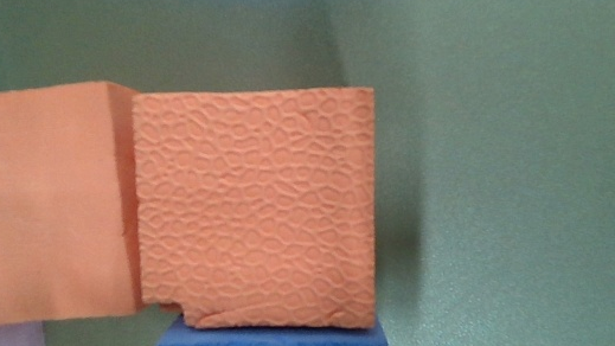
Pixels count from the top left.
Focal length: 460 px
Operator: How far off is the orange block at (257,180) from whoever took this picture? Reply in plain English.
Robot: Measured from the camera, the orange block at (257,180) is 11.2 cm away.
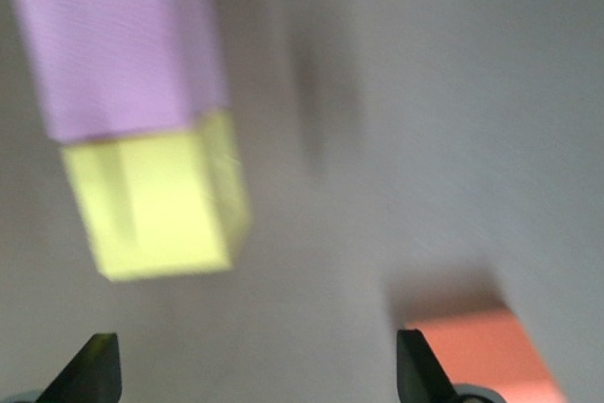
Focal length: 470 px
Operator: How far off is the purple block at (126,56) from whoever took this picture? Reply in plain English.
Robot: Measured from the camera, the purple block at (126,56) is 18.3 cm away.
